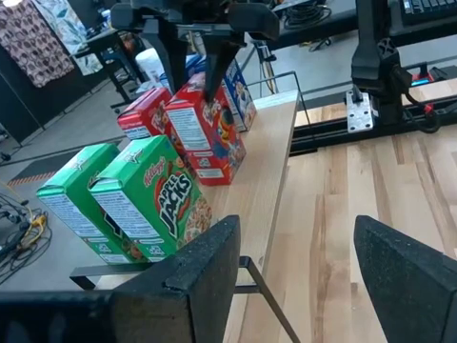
- Which vertical rule-of-thirds line is the green box at (146, 191) nearer to: left or right?
Options: right | left
- left
- If the image were rotated by two quarter turns, would the green box at (146, 191) sit on the left or right?
Options: left | right
- right
